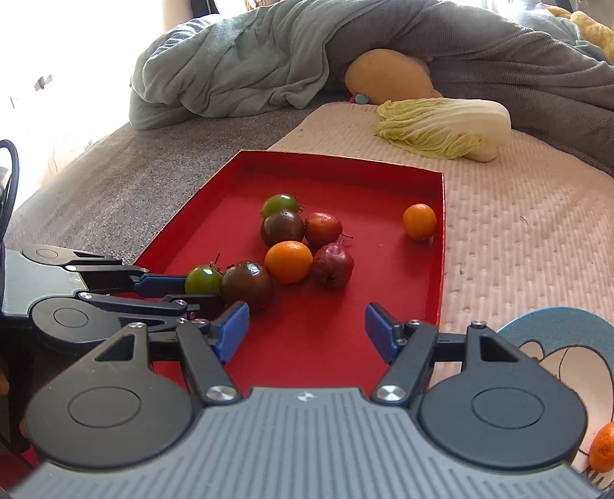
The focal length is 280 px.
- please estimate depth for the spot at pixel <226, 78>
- 510 mm
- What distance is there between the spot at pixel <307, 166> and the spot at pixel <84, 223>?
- 366 mm
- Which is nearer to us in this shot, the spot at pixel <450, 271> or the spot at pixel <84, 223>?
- the spot at pixel <450, 271>
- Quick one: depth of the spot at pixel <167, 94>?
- 498 mm
